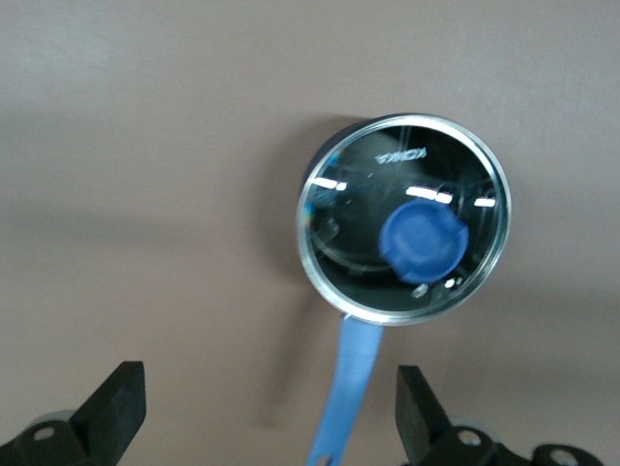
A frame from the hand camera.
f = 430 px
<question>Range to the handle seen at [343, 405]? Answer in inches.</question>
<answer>14.9 in</answer>
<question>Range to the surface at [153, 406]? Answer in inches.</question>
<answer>18.6 in</answer>
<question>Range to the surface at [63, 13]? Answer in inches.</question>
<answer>14.2 in</answer>
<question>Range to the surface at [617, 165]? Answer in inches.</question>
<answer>17.1 in</answer>
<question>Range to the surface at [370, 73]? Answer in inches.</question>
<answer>15.5 in</answer>
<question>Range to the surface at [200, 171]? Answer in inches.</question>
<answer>16.0 in</answer>
